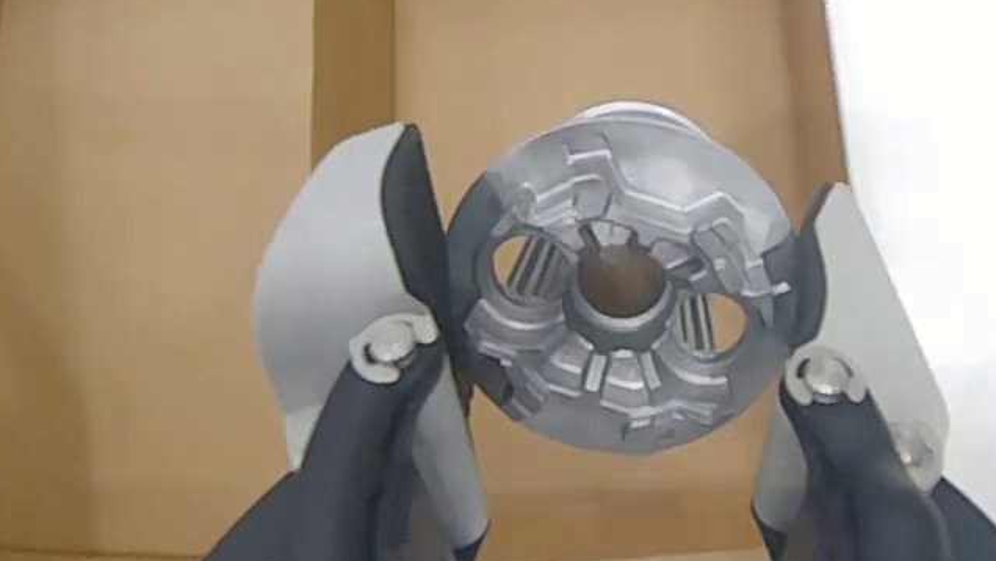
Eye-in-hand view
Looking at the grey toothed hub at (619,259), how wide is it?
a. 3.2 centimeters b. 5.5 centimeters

b.

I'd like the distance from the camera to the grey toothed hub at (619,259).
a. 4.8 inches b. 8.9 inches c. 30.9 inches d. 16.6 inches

a.

